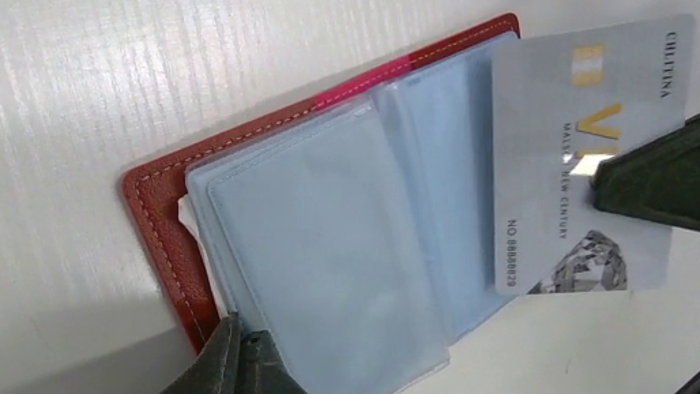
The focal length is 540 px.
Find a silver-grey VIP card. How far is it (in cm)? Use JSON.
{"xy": [584, 97], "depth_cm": 16.3}
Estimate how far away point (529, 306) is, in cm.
23.0
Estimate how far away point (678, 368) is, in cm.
32.2
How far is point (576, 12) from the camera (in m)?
0.218
